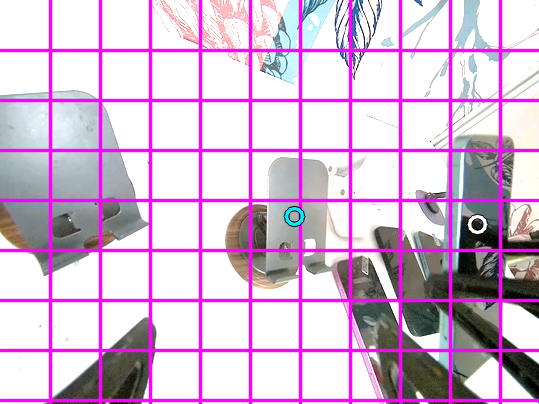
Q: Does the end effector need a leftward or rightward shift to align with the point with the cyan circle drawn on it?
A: right
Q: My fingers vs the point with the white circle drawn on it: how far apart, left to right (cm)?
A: right: 12.9 cm
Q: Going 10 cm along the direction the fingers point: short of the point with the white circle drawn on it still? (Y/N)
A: N
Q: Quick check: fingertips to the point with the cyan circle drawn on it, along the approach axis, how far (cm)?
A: roughly 11.2 cm
